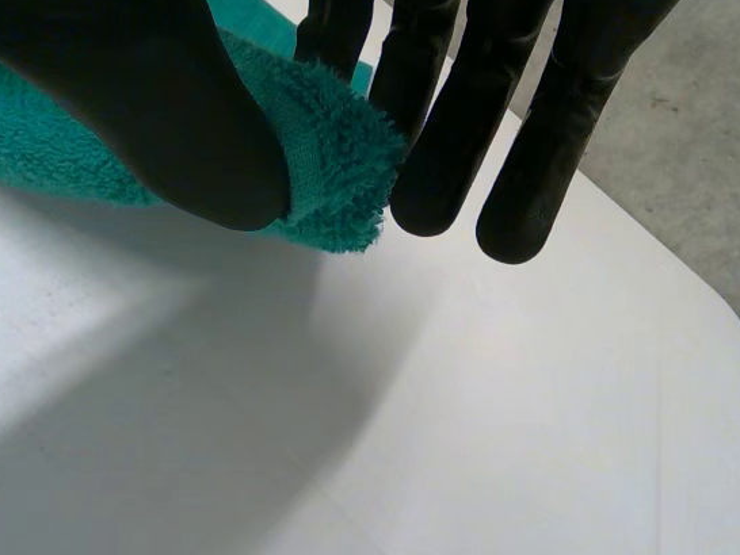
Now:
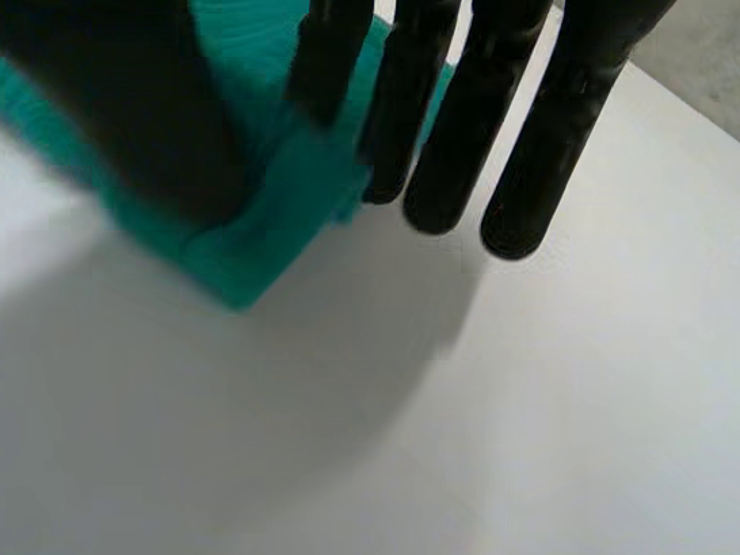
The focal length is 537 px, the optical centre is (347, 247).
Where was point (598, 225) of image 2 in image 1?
[518, 338]
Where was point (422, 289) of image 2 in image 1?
[371, 394]
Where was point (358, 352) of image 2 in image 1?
[322, 443]
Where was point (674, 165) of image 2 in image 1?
[598, 277]
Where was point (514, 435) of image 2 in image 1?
[424, 506]
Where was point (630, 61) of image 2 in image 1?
[580, 171]
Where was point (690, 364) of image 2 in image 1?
[573, 456]
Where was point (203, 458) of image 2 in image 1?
[220, 513]
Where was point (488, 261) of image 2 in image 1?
[423, 372]
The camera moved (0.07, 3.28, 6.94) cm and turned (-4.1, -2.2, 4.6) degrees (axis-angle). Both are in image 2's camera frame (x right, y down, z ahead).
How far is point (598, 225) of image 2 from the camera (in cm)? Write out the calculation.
Match in image 1: (518, 338)
Lens distortion: small
With the camera's turn undone = (518, 338) rotated by (4.1, 2.2, -4.6) degrees = (545, 285)
Shift in y = 285 - 225 = 60 px
Pixels from centre = 285 - 247 = 38 px
Depth = (focal length * move down - pixels from centre * move ahead) / shift = (537 * 3.28 - 38 * 6.94) / 60 = (1761.36 - 263.72) / 60 = 1497.64 / 60 = 25.0 cm
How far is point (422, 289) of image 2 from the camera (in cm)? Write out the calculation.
Match in image 1: (371, 394)
Lens distortion: small
With the camera's turn undone = (371, 394) rotated by (4.1, 2.2, -4.6) degrees = (401, 351)
Shift in y = 351 - 289 = 62 px
Pixels from centre = 351 - 247 = 104 px
Depth = (focal length * move down - pixels from centre * move ahead) / shift = (537 * 3.28 - 104 * 6.94) / 62 = (1761.36 - 721.76) / 62 = 1039.6 / 62 = 16.8 cm
